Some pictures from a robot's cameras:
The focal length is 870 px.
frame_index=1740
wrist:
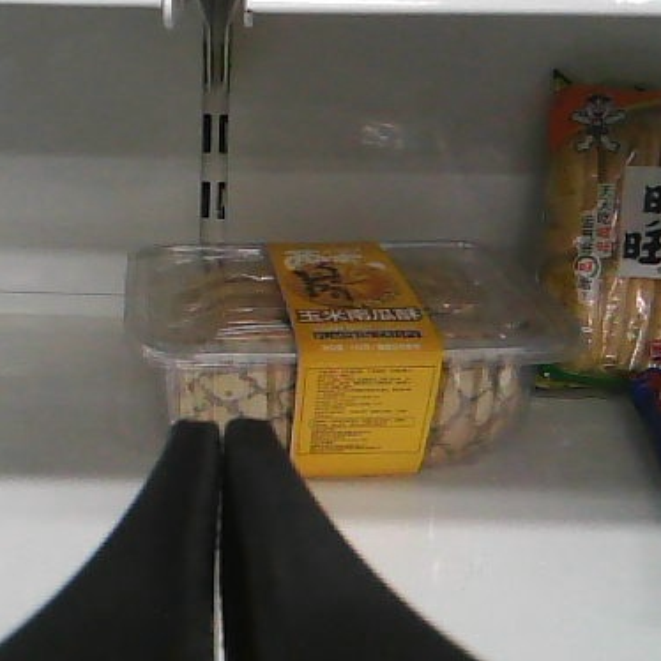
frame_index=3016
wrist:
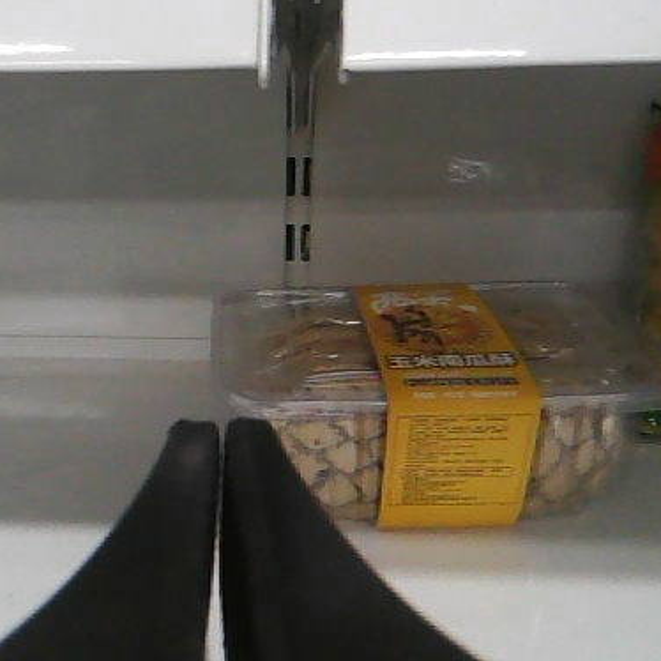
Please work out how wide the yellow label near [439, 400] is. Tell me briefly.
74 mm wide.

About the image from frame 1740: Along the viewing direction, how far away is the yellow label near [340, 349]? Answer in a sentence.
I'd estimate 433 mm.

